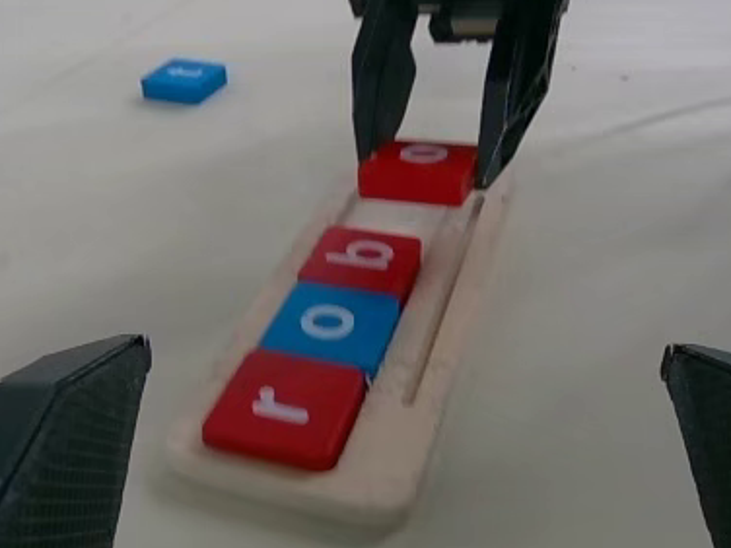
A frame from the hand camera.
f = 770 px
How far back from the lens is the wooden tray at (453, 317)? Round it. I'd estimate 23 cm.
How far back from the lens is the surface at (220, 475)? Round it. I'd estimate 19 cm.
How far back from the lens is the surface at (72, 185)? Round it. I'd estimate 31 cm.
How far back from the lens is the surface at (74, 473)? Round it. I'd estimate 7 cm.
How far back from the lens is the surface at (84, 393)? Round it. I'd estimate 8 cm.
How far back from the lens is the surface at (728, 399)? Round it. I'd estimate 9 cm.
